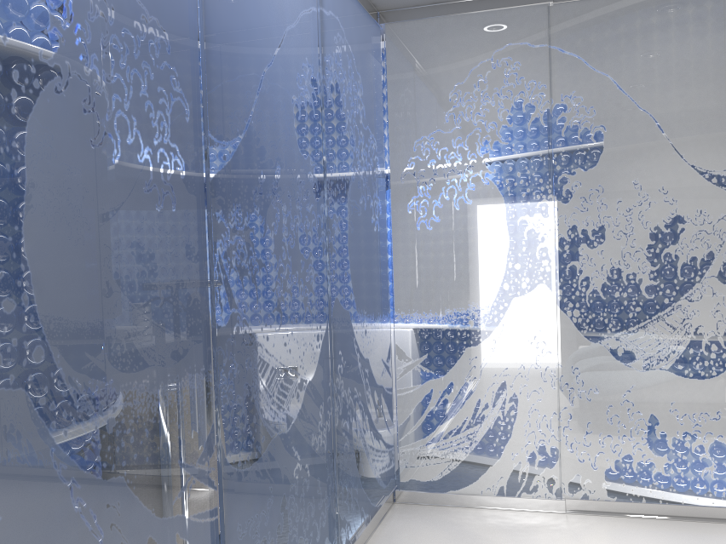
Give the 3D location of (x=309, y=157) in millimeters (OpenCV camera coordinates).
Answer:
(-219, -471, 3105)

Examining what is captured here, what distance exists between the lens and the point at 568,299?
4006mm

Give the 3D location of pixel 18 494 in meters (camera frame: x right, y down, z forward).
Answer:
(-0.67, 0.43, 1.44)

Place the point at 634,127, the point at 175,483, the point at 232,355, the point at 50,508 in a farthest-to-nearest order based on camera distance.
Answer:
the point at 634,127 → the point at 232,355 → the point at 175,483 → the point at 50,508

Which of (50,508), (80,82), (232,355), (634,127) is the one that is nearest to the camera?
(50,508)

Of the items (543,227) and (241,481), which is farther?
(543,227)

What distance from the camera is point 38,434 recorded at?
150 cm

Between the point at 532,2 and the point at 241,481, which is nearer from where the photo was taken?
the point at 241,481

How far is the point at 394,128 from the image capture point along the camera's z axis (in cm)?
420

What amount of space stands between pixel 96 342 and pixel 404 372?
2685mm

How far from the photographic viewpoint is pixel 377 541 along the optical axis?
368cm

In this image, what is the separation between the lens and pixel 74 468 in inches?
63.4

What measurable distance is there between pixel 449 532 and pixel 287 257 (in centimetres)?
181

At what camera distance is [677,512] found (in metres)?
3.89

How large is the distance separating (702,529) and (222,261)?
112 inches

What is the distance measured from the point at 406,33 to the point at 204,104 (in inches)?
87.6

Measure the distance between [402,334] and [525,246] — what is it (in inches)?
32.4

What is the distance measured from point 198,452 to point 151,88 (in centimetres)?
102

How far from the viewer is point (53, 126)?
158 cm

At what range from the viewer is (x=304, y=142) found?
10.0 ft

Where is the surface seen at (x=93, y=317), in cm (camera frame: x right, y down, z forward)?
(-61, 10, 169)

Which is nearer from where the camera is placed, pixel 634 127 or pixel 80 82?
pixel 80 82

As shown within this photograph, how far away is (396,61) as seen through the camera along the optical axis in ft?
13.8
